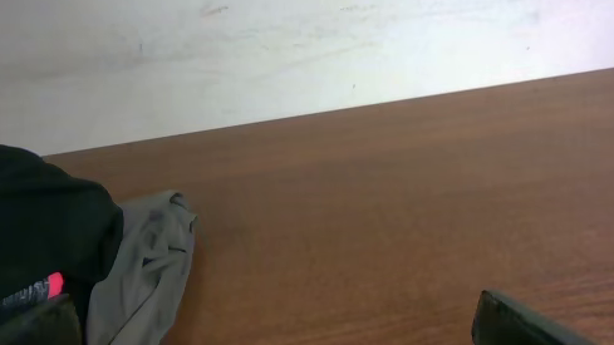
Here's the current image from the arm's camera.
How much distance separates the camera from the spot at pixel [312, 173] (cm)? -> 47.8
How much distance separates the camera from the spot at pixel [579, 53] (cm)? -> 64.0
How much distance separates the camera from the spot at pixel [345, 45] (cm)? -> 58.6
How much distance separates the camera from the spot at pixel [134, 30] (cm)? -> 53.5
How much distance separates the camera from the spot at pixel [80, 169] (cm)? -> 55.0
